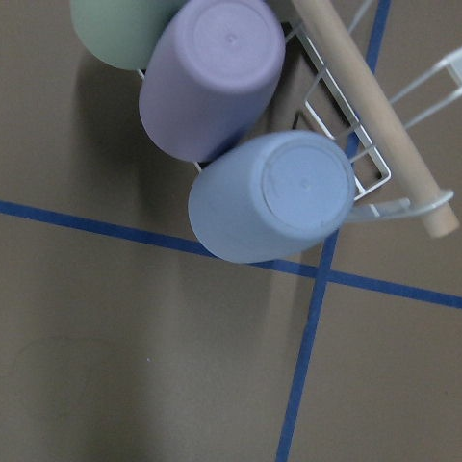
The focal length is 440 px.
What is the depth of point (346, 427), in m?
0.37
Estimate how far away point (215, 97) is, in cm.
20.4
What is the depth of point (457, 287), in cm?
37.1
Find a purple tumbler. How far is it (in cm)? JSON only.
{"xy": [210, 77], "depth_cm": 19.8}
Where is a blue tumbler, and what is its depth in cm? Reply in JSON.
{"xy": [277, 197], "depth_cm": 19.7}
